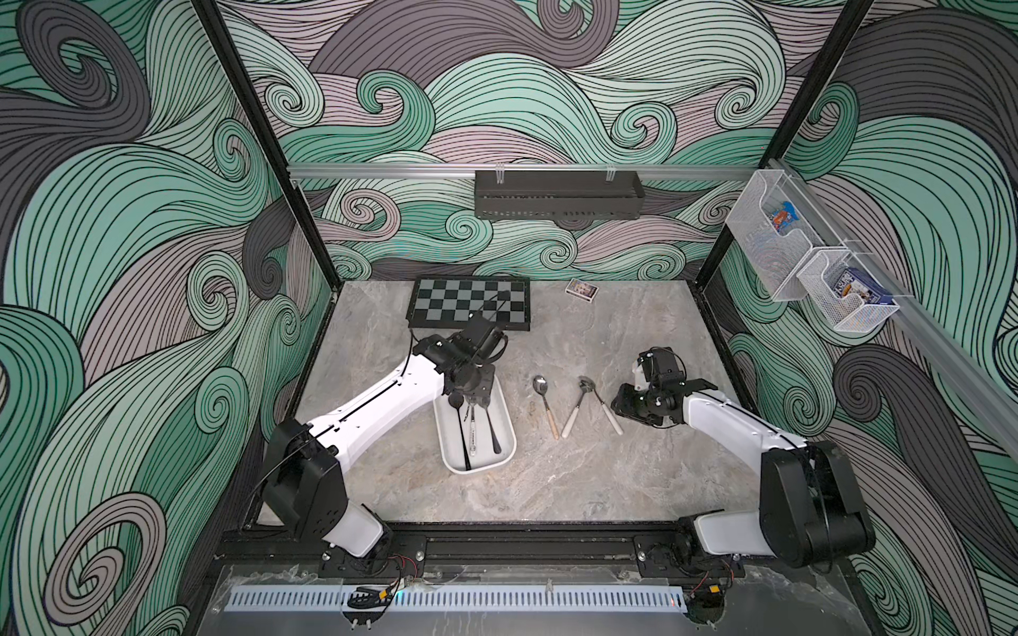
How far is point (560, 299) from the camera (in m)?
1.209
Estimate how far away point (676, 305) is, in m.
1.191
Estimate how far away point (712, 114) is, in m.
0.883
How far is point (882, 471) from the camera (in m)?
0.691
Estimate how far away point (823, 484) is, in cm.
47.0
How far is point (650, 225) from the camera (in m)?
1.117
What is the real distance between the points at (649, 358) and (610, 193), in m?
0.451
